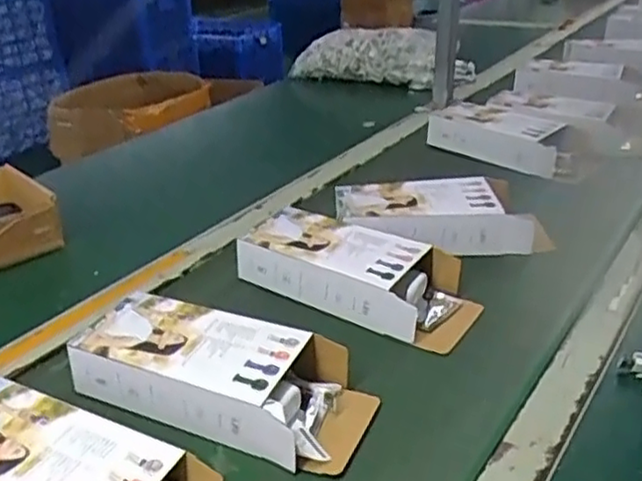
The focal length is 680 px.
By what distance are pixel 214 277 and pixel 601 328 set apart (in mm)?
404

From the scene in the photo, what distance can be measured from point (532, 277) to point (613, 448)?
0.29 metres

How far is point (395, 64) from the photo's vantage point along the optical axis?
55.25 inches

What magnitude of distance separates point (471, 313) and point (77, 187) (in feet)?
3.80

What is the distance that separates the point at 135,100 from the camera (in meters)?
2.67

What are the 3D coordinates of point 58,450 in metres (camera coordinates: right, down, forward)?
(-0.185, 0.148, 0.479)

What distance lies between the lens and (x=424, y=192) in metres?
0.81

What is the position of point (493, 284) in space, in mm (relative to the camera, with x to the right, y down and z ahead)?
(191, 49, 756)

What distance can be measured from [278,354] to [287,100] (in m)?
1.00

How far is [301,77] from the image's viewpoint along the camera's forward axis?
4.921ft

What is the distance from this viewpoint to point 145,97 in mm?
2692

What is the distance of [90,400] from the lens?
0.60m

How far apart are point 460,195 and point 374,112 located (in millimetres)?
636

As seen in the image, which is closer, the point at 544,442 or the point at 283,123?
the point at 544,442

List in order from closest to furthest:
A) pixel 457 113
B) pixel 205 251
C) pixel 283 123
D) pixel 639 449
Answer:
pixel 639 449 < pixel 205 251 < pixel 457 113 < pixel 283 123

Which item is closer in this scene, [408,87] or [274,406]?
[274,406]

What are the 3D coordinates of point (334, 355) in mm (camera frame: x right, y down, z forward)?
(11, 100, 587)

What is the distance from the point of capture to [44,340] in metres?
0.65

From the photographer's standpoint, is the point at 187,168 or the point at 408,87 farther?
the point at 187,168

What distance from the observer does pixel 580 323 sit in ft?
2.16

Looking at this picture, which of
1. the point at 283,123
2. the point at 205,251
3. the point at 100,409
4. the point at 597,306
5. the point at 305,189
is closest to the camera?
the point at 100,409

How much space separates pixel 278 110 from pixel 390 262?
86.9cm

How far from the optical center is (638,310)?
0.68 m
